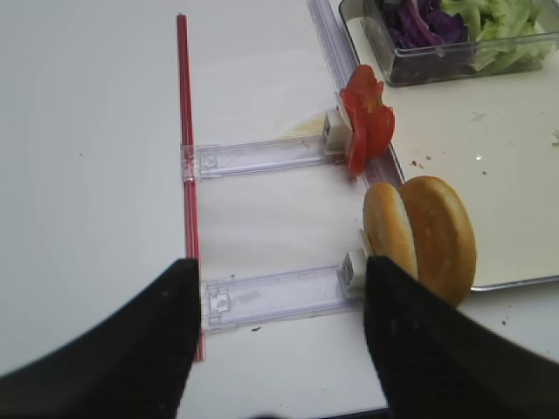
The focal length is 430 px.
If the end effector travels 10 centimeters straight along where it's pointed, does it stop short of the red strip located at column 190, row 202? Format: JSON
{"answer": true}
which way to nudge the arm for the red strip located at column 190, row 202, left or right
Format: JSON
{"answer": "left"}
